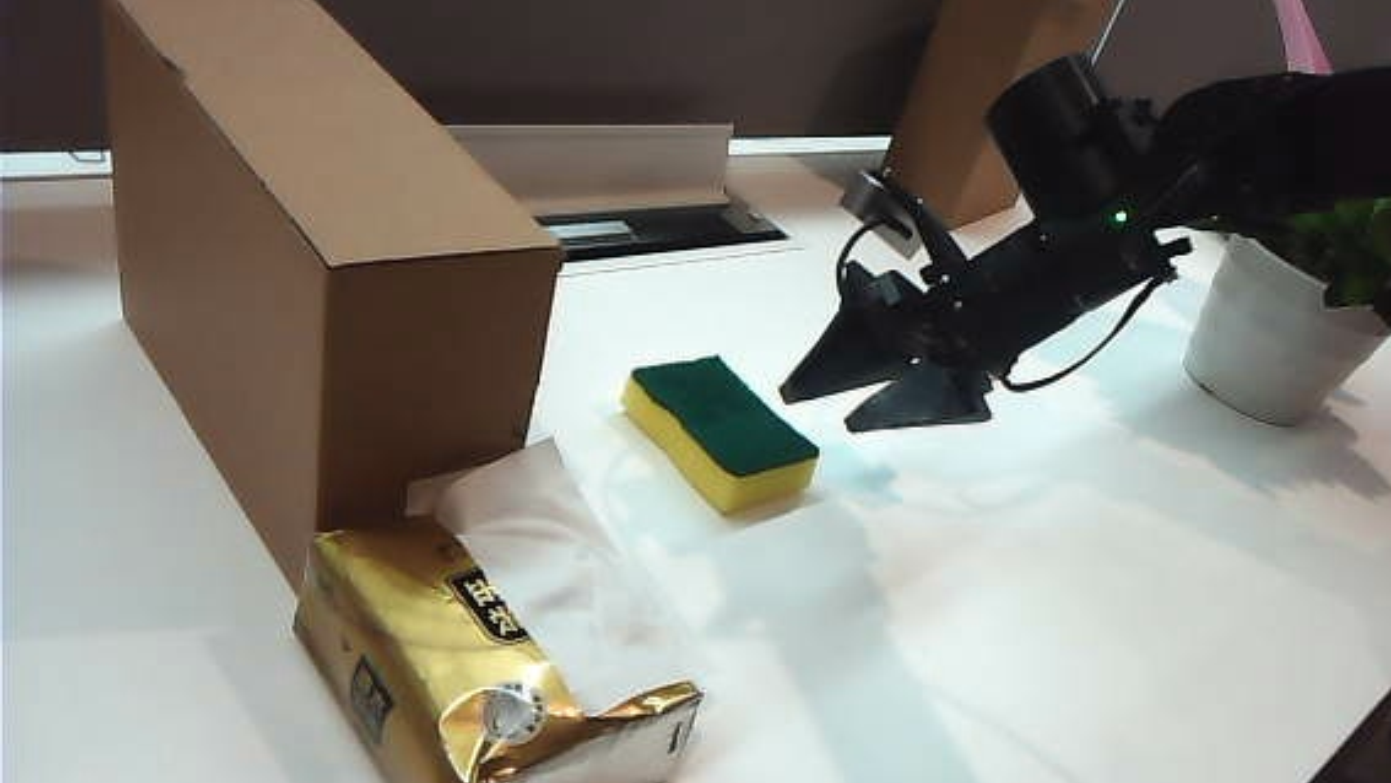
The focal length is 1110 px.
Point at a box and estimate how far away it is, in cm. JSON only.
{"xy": [334, 285], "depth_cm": 37.7}
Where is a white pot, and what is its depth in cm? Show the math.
Position in the image: (1272, 352)
Edges: (1208, 302), (1340, 382)
Span in the image = sqrt((1340 - 1208)^2 + (382 - 302)^2) = 154 px
Real span: about 12.4 cm
Depth = focal length * real span / span in the image = 1110 * 12.4 / 154 = 89.4 cm
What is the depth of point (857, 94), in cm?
109.3
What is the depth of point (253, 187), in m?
0.404
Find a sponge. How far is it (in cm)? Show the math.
Position in the image: (744, 457)
Edges: (653, 365), (782, 494)
Span in the image = sqrt((782 - 653)^2 + (494 - 365)^2) = 182 px
Real span: about 11.0 cm
Depth = focal length * real span / span in the image = 1110 * 11.0 / 182 = 67.1 cm
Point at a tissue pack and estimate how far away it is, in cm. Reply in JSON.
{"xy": [467, 713], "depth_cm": 39.0}
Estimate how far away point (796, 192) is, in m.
1.033
